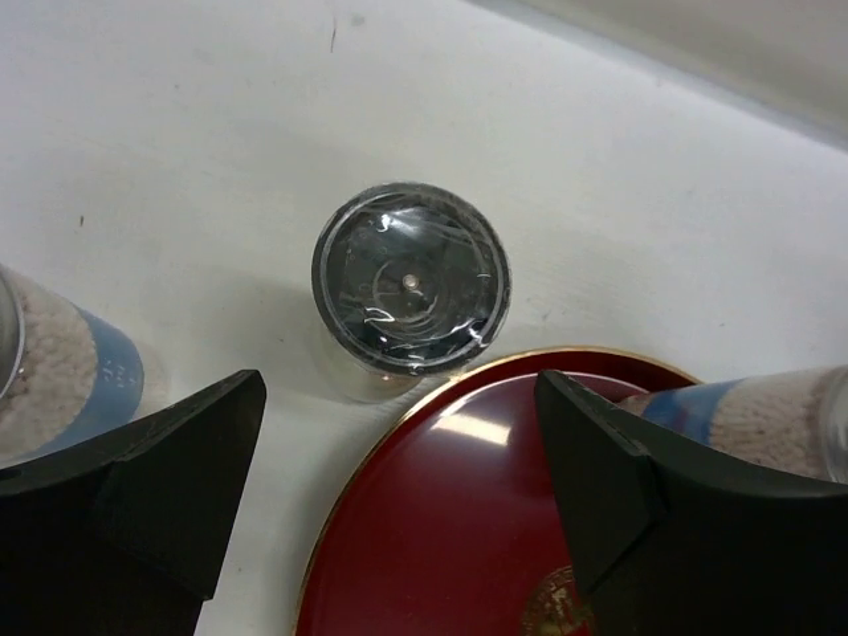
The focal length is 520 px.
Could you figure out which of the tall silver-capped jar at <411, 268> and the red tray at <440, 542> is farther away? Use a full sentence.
Between the tall silver-capped jar at <411, 268> and the red tray at <440, 542>, the object deeper in the scene is the red tray.
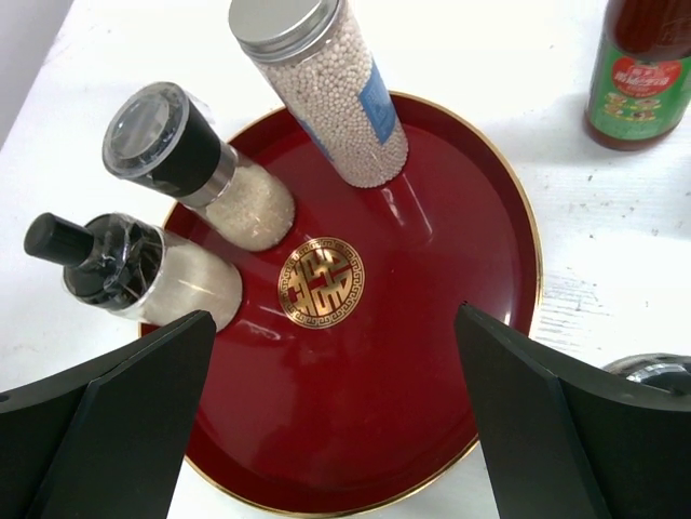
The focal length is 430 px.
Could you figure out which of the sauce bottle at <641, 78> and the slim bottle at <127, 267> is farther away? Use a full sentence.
Between the sauce bottle at <641, 78> and the slim bottle at <127, 267>, the object deeper in the scene is the slim bottle.
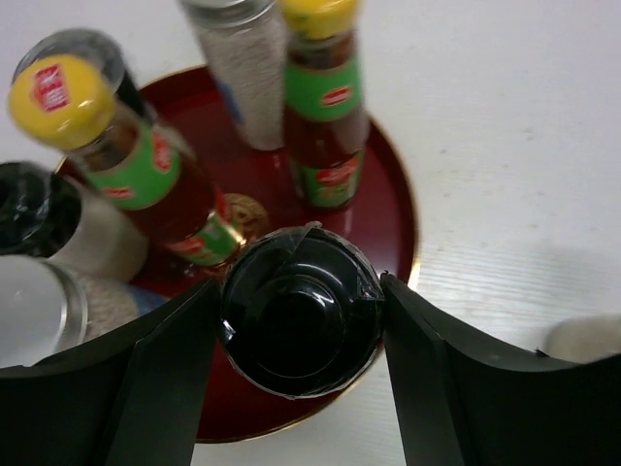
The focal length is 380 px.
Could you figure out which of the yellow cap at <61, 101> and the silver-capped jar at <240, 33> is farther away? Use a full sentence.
Between the yellow cap at <61, 101> and the silver-capped jar at <240, 33>, the object deeper in the scene is the silver-capped jar.
